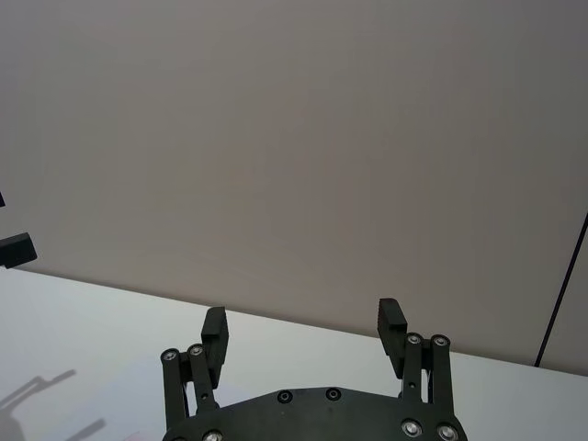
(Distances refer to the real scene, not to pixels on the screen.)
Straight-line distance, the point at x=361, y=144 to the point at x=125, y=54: 28.8 centimetres.
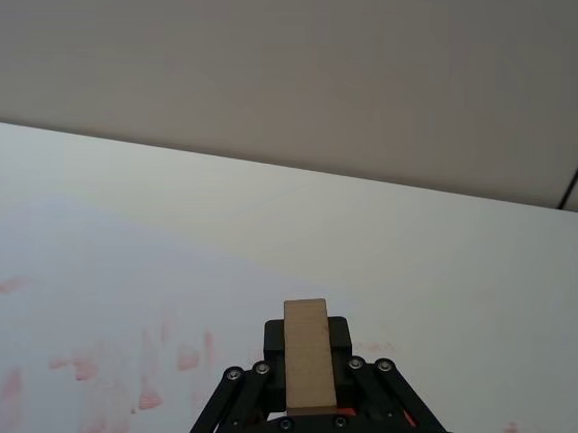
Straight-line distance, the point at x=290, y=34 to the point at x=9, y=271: 28.5 centimetres.
